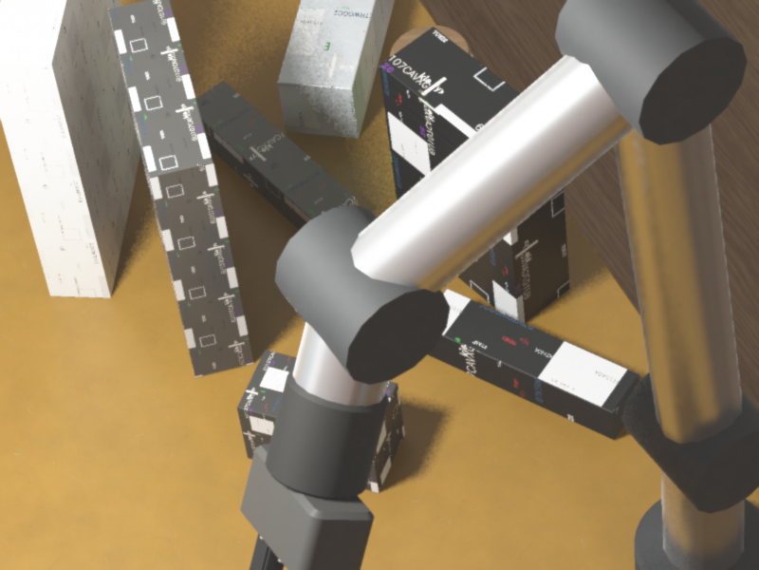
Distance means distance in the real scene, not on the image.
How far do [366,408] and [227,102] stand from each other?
0.736 metres

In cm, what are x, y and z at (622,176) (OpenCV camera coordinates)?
(16.4, -7.3, 207.0)

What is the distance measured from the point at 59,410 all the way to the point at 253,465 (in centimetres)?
48.4

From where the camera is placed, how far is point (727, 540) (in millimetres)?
2420

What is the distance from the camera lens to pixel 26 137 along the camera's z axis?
100.82 inches

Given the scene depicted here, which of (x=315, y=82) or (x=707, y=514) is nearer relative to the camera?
(x=707, y=514)

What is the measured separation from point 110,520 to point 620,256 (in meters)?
1.234

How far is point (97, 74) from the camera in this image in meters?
2.645

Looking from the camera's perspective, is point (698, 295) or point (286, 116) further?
point (286, 116)

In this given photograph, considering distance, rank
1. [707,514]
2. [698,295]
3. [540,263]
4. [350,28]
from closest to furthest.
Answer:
[698,295] → [707,514] → [540,263] → [350,28]

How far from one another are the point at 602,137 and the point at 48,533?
781 millimetres

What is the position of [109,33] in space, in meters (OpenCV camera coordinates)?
(-0.236, -0.219, 2.687)

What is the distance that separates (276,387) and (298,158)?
284 millimetres

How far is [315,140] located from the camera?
2819mm

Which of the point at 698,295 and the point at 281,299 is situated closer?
the point at 698,295

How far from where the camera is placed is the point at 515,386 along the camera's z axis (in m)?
2.609

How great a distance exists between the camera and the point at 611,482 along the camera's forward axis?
255.7cm

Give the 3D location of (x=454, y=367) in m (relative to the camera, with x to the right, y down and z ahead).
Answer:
(0.065, 0.071, 2.643)

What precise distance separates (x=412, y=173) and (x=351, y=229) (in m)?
0.542

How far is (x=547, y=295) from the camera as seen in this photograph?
8.747ft

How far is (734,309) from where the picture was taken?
3613 mm

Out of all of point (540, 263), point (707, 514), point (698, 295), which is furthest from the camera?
point (540, 263)

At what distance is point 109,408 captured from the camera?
265.1cm
